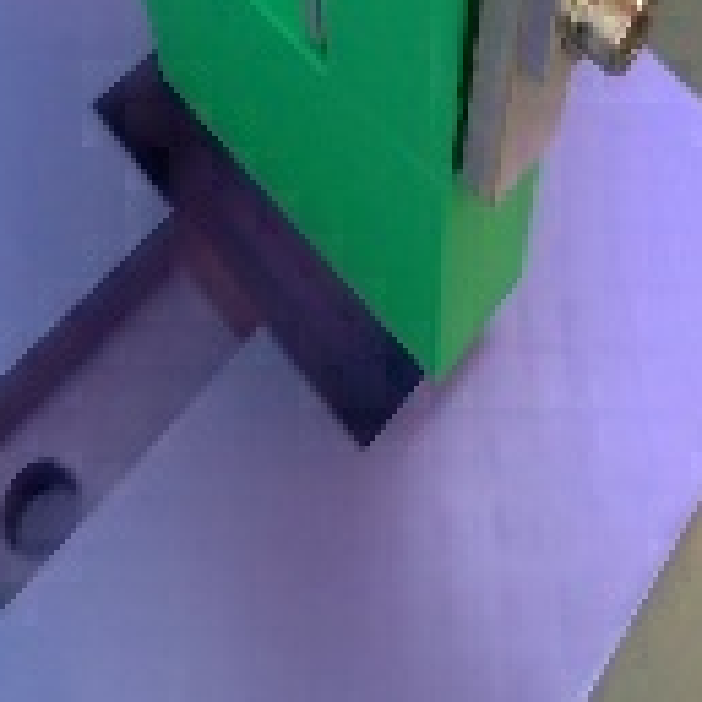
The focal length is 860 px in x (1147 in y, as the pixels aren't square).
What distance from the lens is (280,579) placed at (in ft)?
0.62

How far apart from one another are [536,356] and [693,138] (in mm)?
75

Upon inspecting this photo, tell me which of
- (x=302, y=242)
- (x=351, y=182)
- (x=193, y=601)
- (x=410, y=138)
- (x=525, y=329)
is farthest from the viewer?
(x=302, y=242)

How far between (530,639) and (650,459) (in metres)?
0.05

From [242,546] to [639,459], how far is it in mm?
95

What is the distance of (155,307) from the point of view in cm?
23.2

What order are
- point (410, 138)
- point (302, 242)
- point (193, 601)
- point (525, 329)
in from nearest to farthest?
point (410, 138) < point (193, 601) < point (525, 329) < point (302, 242)

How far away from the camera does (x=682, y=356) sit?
0.22 meters

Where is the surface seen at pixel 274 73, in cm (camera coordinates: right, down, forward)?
(-1.5, -4.1, 16.6)

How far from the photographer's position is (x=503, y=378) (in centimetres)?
21.0

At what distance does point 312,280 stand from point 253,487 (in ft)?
0.23

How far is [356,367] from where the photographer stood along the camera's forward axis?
9.67 inches

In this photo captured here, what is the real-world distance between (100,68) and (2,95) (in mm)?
26

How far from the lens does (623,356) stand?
8.44 inches

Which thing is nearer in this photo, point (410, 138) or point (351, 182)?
point (410, 138)

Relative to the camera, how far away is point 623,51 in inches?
4.25

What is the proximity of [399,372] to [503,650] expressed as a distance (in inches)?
2.86

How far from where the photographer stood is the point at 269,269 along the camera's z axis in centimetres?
25.7

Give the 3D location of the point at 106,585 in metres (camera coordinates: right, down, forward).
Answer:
(-0.052, 0.037, 0.187)

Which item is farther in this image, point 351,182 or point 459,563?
point 459,563

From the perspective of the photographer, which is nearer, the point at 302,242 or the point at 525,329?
the point at 525,329

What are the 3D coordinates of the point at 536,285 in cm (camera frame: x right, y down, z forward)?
(4.8, -1.3, 22.0)

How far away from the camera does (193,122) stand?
0.26m
